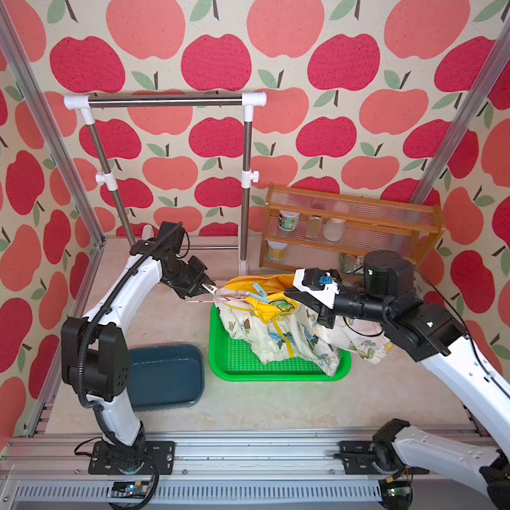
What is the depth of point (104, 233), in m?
1.27
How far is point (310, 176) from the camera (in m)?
1.08
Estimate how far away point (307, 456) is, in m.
0.77
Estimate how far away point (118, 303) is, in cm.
52.1
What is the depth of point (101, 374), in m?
0.48
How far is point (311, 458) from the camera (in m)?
0.77
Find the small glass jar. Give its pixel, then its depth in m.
(314, 221), 0.970 m
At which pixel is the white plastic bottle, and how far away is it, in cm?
(333, 228), 100.4 cm
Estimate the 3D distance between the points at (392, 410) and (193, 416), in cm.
52.8
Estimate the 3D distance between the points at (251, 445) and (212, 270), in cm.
57.4
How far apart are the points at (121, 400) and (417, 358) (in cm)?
50.8
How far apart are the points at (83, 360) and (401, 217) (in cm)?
118.9
